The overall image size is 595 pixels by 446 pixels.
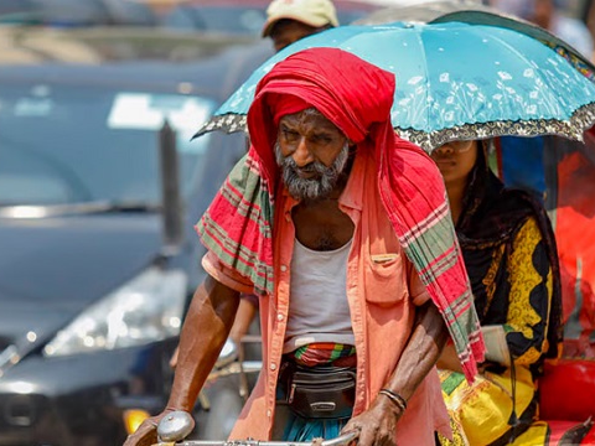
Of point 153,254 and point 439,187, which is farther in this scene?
point 153,254

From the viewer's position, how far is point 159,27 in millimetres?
25048

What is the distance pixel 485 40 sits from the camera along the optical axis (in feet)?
33.7

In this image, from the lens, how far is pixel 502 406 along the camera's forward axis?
10210 mm

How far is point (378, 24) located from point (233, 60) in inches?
194

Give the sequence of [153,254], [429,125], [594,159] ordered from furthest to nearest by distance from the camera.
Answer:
[153,254] > [594,159] > [429,125]

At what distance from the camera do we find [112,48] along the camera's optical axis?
17.1 m

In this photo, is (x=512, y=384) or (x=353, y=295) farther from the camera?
(x=512, y=384)

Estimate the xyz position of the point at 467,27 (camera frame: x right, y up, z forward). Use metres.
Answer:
(0.54, 0.62, 10.55)

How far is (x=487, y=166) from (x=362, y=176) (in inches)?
110

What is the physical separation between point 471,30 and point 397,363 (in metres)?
2.65

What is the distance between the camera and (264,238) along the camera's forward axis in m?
8.13

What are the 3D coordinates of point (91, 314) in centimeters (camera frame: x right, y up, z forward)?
(-83, -37, 1339)

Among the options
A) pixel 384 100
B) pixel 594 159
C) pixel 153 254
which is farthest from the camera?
pixel 153 254

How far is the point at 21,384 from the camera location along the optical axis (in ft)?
42.4

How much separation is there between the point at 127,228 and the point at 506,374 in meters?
4.32

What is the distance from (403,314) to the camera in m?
8.04

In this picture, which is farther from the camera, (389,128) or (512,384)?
(512,384)

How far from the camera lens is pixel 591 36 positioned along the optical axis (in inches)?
817

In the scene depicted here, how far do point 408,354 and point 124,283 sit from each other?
19.3ft

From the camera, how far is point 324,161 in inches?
310

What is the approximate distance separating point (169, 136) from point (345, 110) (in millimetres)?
5669

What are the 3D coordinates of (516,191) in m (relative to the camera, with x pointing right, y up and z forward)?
(0.70, 0.10, 10.71)
